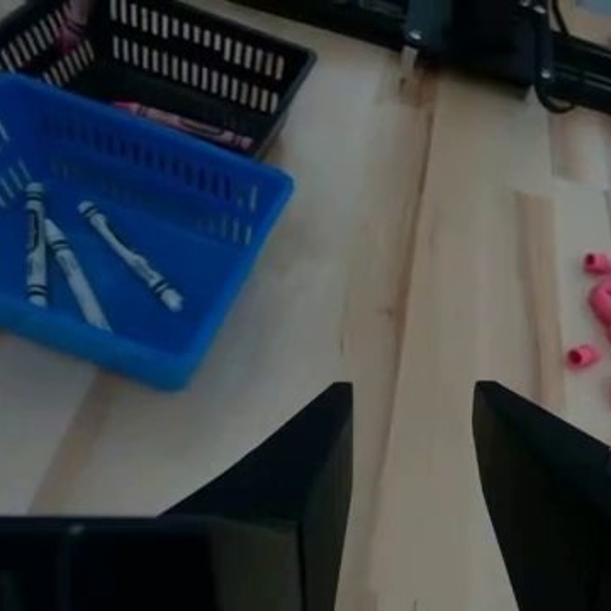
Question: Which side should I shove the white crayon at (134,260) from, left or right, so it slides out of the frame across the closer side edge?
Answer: right

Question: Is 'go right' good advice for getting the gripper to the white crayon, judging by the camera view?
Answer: no

